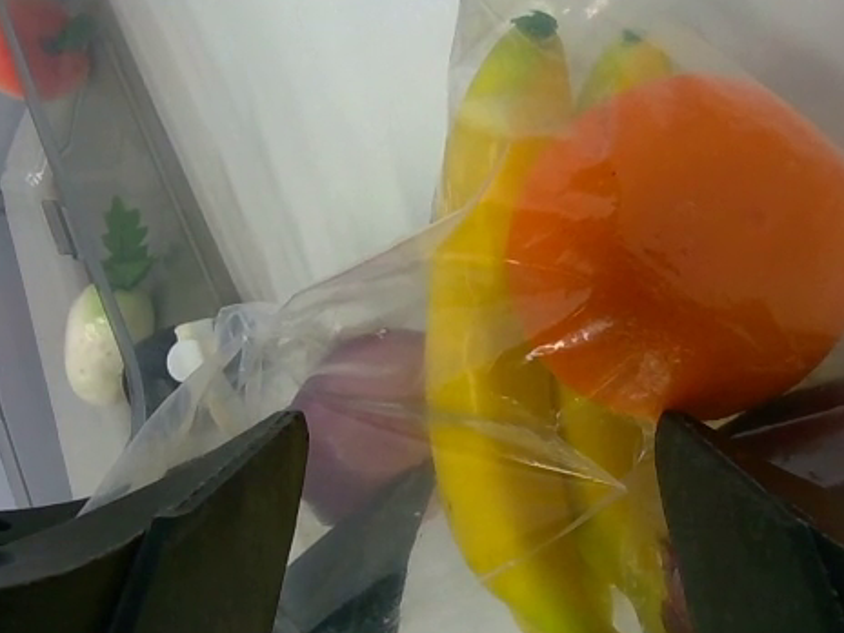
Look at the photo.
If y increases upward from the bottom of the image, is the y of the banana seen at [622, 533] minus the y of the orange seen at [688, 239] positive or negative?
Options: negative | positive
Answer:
negative
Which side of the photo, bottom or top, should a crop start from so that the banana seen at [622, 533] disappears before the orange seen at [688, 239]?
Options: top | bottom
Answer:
bottom
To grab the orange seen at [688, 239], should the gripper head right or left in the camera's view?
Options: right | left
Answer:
right
